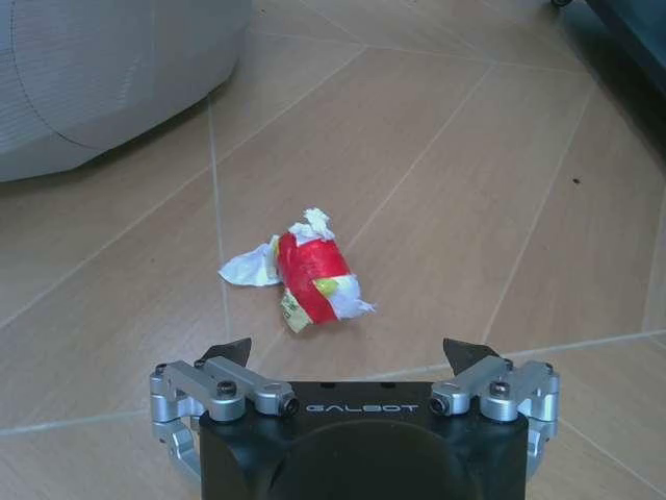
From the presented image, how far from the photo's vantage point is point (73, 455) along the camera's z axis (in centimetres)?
24.3

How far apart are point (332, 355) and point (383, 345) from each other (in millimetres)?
44

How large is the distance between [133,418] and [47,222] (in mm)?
163

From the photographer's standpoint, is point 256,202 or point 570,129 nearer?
point 256,202

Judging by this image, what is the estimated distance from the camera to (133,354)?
10.90 inches

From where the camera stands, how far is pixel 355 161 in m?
0.413

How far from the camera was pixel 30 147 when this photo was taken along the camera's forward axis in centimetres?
25.8

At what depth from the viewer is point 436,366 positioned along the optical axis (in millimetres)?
329

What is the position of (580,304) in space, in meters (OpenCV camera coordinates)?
(0.251, 0.052, 0.397)

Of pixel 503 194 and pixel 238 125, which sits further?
pixel 503 194

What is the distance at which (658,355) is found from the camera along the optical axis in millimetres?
391

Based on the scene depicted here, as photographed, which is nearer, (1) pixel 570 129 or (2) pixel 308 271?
(2) pixel 308 271

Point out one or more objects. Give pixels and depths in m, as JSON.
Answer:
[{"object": "parquet floor", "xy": [437, 208], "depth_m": 0.410}, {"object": "crumpled red-and-white wrapper", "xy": [310, 275], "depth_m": 0.286}]

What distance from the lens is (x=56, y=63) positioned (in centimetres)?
23.3

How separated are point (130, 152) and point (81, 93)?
9.8cm

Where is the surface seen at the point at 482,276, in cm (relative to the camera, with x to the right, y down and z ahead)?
(14.7, 2.3, 38.3)

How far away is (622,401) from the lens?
0.356m

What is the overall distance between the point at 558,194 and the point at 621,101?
0.909 feet
